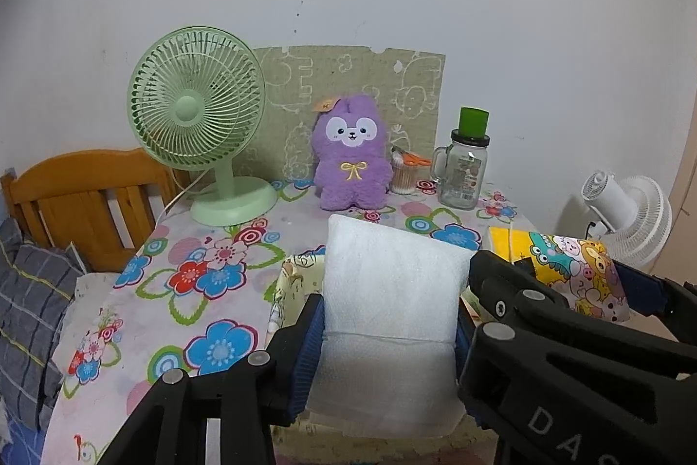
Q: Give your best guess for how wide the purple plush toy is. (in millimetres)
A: 122 millimetres
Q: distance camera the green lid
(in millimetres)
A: 482 millimetres
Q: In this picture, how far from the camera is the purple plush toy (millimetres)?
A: 500 millimetres
